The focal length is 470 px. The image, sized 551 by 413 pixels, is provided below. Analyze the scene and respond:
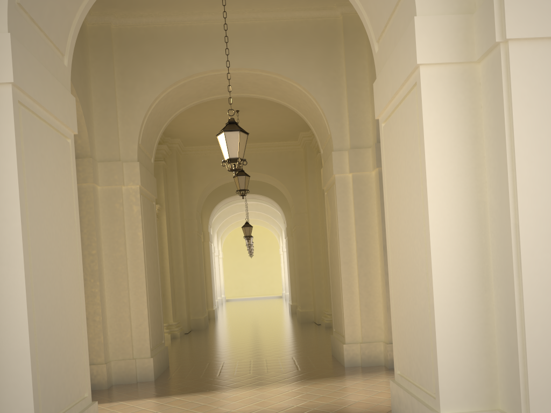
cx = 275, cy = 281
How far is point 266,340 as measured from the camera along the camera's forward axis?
13.1 m

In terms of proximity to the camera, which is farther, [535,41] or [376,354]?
[376,354]

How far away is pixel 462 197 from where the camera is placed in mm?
4266

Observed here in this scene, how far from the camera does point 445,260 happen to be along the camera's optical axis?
14.0 ft

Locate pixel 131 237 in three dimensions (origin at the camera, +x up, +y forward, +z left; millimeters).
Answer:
(806, 8588, 2623)

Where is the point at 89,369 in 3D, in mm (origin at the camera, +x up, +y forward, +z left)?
(-1022, 5498, 2175)

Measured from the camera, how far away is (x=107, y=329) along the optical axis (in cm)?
845

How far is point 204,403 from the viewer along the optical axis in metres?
6.80

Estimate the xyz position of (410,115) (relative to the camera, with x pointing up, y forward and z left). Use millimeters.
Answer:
(1607, 4551, -1307)

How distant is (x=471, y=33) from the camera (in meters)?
4.22

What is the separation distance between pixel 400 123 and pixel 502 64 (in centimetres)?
115

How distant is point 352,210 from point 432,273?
467 centimetres

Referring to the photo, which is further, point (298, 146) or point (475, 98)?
point (298, 146)

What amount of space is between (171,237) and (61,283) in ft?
36.6

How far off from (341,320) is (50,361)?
18.7 ft

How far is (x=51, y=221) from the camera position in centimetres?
474

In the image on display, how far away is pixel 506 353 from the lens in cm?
412

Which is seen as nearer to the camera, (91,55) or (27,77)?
(27,77)

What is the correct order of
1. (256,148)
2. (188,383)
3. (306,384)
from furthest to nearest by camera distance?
(256,148) → (188,383) → (306,384)

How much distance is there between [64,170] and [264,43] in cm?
517

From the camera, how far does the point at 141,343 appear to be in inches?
339

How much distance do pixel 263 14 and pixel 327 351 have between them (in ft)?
22.6

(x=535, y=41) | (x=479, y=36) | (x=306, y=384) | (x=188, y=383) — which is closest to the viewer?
(x=535, y=41)
